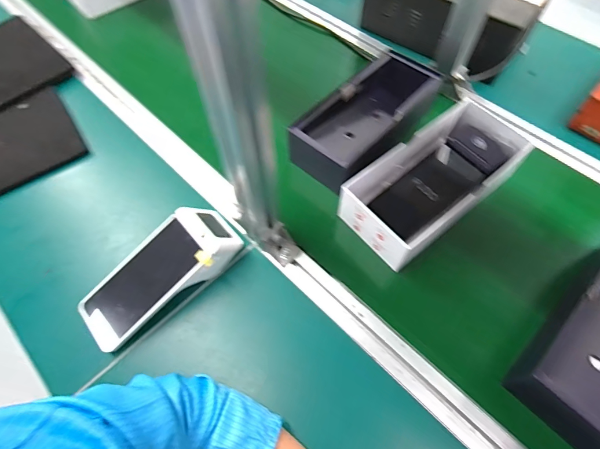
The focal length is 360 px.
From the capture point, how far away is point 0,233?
0.525 m

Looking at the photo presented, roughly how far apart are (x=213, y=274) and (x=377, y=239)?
22.0 cm

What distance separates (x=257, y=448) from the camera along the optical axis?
0.330m

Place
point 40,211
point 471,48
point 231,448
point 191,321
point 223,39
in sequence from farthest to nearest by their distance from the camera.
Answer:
1. point 471,48
2. point 40,211
3. point 191,321
4. point 231,448
5. point 223,39

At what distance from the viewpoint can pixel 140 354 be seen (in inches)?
17.30

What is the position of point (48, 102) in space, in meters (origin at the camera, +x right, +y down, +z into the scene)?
(-0.449, -0.219, 0.647)

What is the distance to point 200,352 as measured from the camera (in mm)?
440

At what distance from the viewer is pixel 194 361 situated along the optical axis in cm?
43.2

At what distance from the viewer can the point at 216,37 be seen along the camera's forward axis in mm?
239

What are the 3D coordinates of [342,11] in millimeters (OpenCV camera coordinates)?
(100, -501, 849)

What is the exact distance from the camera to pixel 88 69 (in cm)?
73.0

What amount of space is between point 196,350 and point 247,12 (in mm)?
367

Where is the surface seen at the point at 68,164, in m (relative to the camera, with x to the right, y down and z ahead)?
(-0.377, -0.098, 0.588)

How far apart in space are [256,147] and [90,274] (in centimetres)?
32.5

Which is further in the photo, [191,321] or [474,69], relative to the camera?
[474,69]

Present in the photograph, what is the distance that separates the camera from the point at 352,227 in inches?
20.42

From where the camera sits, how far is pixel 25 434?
22.1 cm

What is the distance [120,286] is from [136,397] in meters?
0.197

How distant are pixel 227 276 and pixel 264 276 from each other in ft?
0.165

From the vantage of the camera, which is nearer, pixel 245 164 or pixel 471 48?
pixel 245 164

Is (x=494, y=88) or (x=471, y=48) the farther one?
(x=494, y=88)

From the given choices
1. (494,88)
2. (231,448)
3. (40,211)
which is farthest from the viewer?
(494,88)
